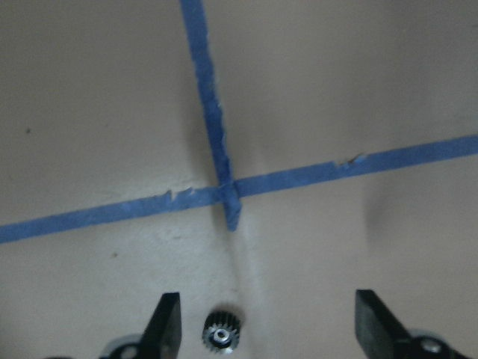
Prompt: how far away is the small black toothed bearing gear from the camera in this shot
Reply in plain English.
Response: I'd estimate 7.9 in.

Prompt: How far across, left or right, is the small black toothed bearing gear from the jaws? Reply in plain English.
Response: 0.9 in to the left, more or less.

